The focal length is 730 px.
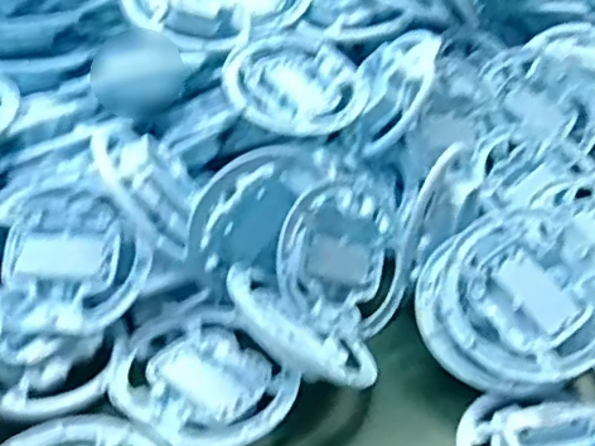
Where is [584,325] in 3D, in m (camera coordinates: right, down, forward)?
(0.175, 0.063, 0.443)

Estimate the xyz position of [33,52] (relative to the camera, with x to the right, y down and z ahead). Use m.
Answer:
(-0.211, -0.137, 0.589)

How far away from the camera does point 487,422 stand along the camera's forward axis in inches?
16.69

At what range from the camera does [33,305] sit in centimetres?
43.5

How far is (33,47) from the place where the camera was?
1.931 feet

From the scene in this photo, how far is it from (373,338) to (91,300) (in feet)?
0.596

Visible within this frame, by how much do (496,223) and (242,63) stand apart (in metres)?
0.226

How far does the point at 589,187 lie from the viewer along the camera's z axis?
0.556 m

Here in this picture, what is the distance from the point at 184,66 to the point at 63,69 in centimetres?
10.1

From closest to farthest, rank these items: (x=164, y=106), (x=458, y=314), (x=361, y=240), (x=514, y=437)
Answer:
(x=514, y=437) < (x=458, y=314) < (x=361, y=240) < (x=164, y=106)

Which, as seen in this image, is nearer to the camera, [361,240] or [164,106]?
[361,240]

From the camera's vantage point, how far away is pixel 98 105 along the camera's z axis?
531mm

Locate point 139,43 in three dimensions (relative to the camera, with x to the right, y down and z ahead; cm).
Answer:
(-11.8, -13.4, 54.9)

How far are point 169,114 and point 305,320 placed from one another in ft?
0.650

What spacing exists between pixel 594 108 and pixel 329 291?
299 mm

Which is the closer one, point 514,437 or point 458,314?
point 514,437

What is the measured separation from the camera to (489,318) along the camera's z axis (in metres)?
0.444

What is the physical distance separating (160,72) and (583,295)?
335 millimetres

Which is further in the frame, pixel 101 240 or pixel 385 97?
pixel 385 97

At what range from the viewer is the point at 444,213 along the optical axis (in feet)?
1.578

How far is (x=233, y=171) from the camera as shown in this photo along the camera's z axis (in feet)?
1.481

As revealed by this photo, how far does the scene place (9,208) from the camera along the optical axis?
0.454 m

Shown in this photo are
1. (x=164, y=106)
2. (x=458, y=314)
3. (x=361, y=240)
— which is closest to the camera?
(x=458, y=314)
